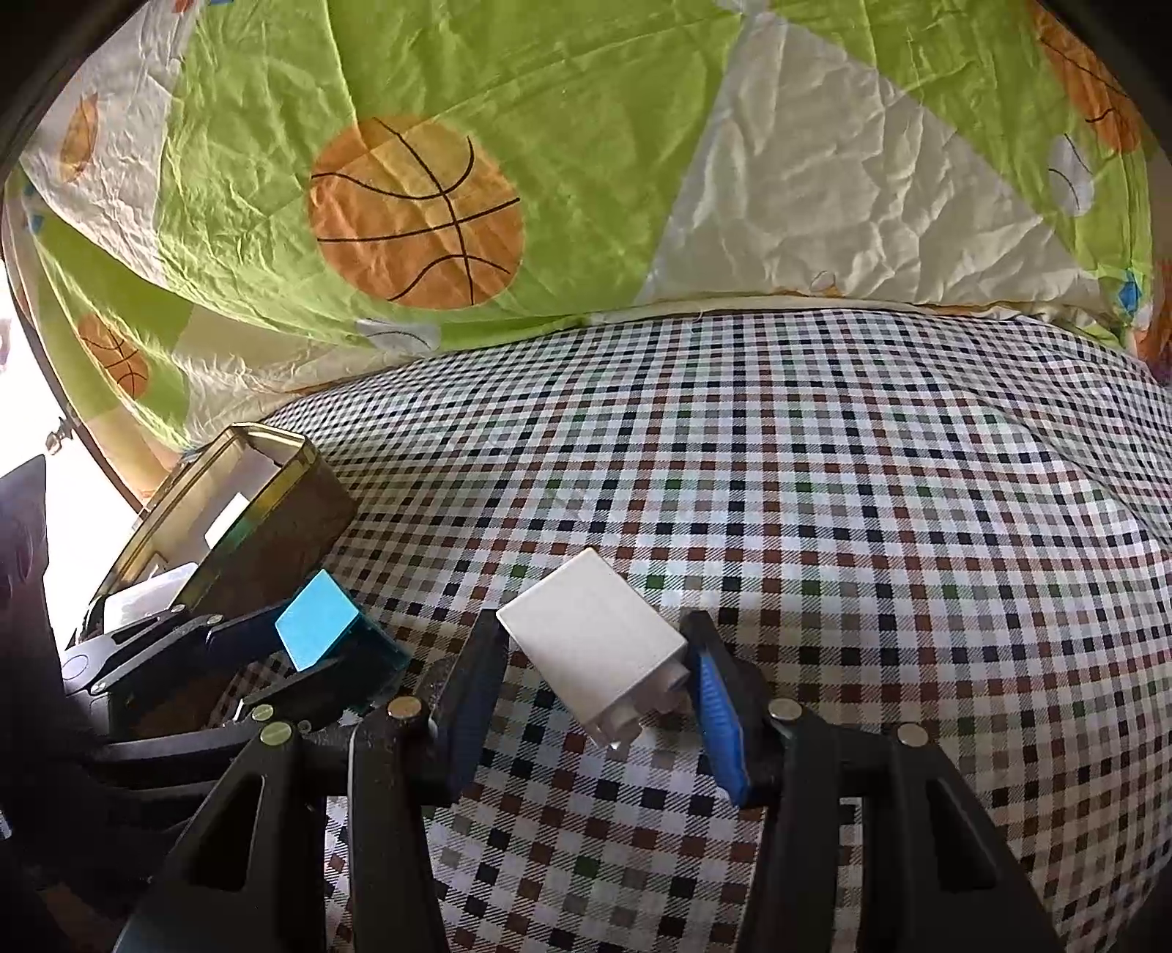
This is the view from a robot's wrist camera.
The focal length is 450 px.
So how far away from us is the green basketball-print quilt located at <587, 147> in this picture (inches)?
It's 7.7 inches away.
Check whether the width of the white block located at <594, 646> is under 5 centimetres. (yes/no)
yes
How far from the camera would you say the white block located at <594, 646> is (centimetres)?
About 10.0 centimetres.
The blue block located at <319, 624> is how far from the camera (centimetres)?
It's about 12.8 centimetres away.
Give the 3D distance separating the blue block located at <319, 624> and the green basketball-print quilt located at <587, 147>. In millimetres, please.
~266 millimetres
